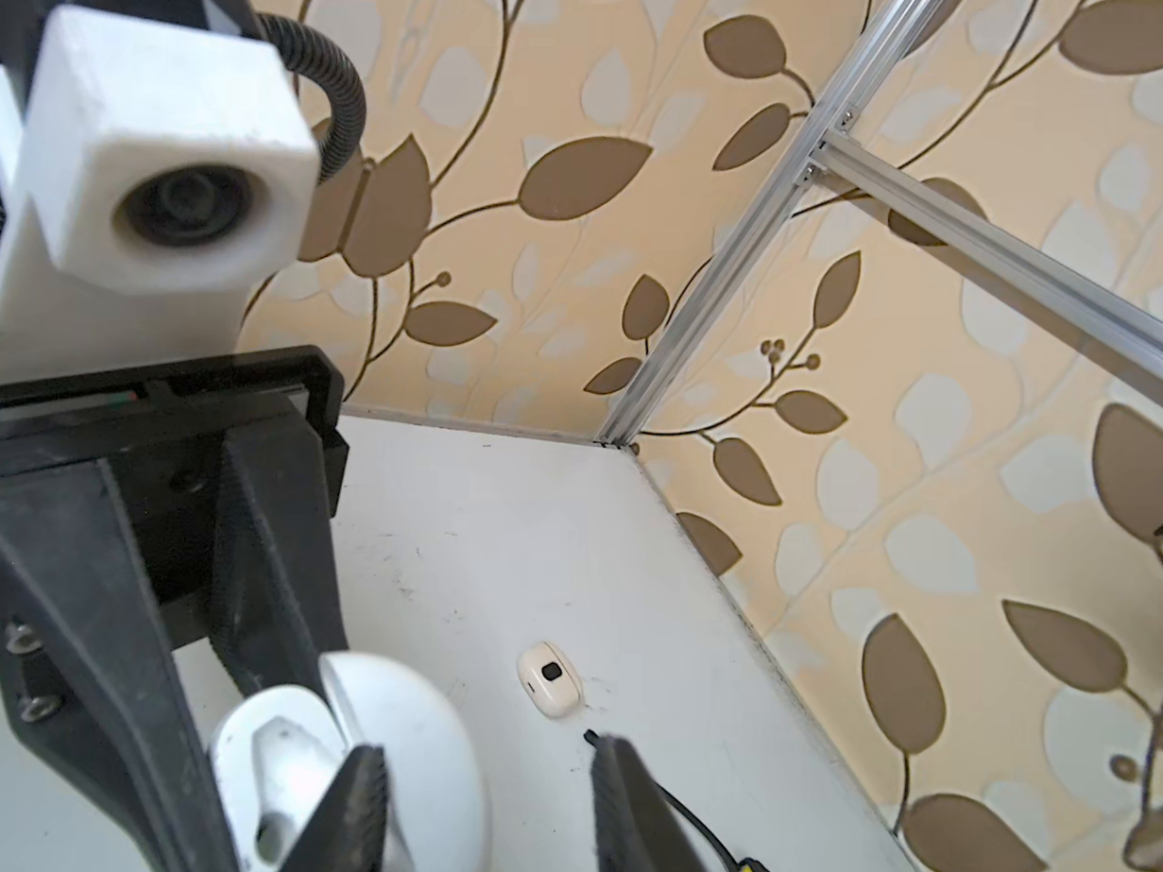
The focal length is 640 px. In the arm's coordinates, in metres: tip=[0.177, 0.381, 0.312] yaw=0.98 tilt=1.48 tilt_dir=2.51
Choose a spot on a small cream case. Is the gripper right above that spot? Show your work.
Small cream case: at (550, 678)
Where the gripper would land: (457, 813)
Offset right in the picture ≈ 0.195 m
Offset up in the picture ≈ 0.263 m
Picture right, in the arm's axes = (cos(yaw), sin(yaw)) = (cos(0.98), sin(0.98)) = (0.557, 0.830)
Picture up, in the arm's axes = (-sin(yaw), cos(yaw)) = (-0.830, 0.557)
Move = offset right · picture right + offset up · picture up = 0.195 · (0.557, 0.830) + 0.263 · (-0.830, 0.557) = (-0.110, 0.308) m
Goal = tip + move = (0.177, 0.381) + (-0.110, 0.308) = (0.067, 0.689) m
Length of the move = √((-0.110)² + 0.308²) = 0.327 m
Lined up (within 0.02 m)? 0.327 ≥ 0.02, so no
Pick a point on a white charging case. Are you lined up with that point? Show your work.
White charging case: at (280, 768)
Where the gripper would land: (457, 813)
Offset right in the picture ≈ -0.027 m
Offset up in the picture ≈ 0.007 m
Picture right, in the arm's axes = (cos(yaw), sin(yaw)) = (cos(0.98), sin(0.98)) = (0.557, 0.830)
Picture up, in the arm's axes = (-sin(yaw), cos(yaw)) = (-0.830, 0.557)
Move = offset right · picture right + offset up · picture up = -0.027 · (0.557, 0.830) + 0.007 · (-0.830, 0.557) = (-0.021, -0.019) m
Goal = tip + move = (0.177, 0.381) + (-0.021, -0.019) = (0.156, 0.362) m
Length of the move = √((-0.021)² + (-0.019)²) = 0.028 m
Lined up (within 0.02 m)? 0.028 ≥ 0.02, so no
